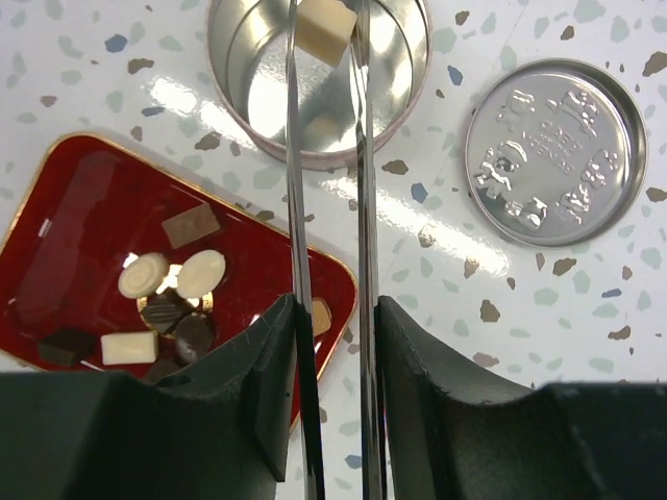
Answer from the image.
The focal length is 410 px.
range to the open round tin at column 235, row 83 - 27 cm
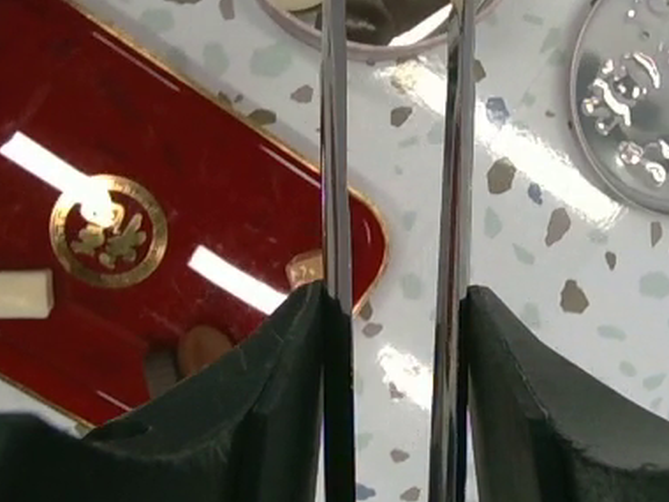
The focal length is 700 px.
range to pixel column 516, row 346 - 11 cm
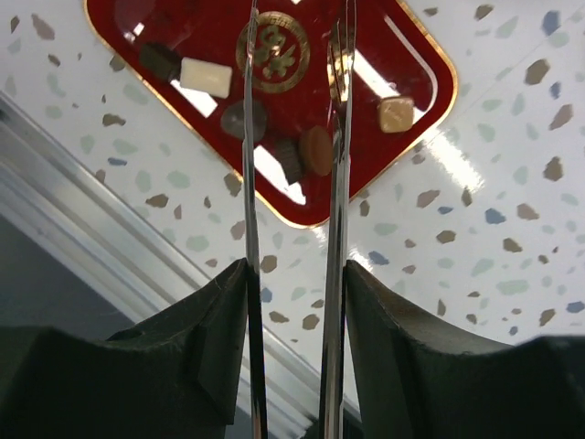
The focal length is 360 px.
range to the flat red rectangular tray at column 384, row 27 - 26 cm
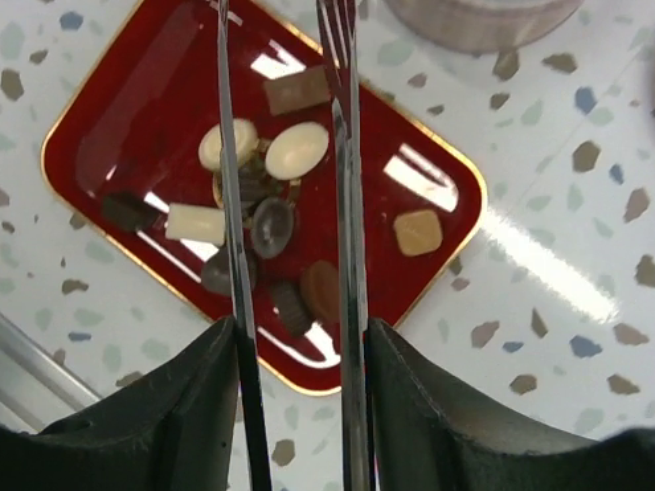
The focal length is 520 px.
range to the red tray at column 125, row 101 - 33 cm
